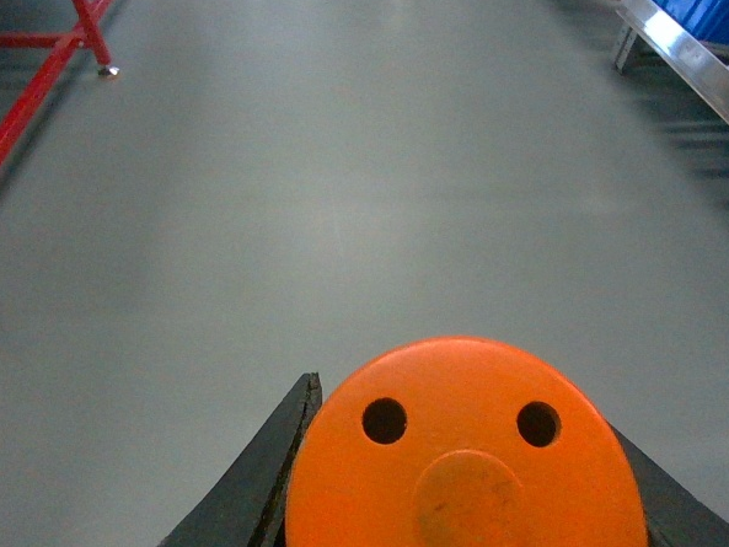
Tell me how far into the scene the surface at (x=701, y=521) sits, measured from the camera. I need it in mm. 63 millimetres
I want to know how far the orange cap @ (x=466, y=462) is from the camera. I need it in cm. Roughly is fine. 6 centimetres
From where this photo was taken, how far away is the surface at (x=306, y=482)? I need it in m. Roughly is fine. 0.07 metres
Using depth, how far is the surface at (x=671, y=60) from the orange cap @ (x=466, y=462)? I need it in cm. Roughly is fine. 206 centimetres
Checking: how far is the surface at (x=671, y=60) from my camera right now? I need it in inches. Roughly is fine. 66 inches
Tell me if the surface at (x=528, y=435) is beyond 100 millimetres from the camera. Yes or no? no
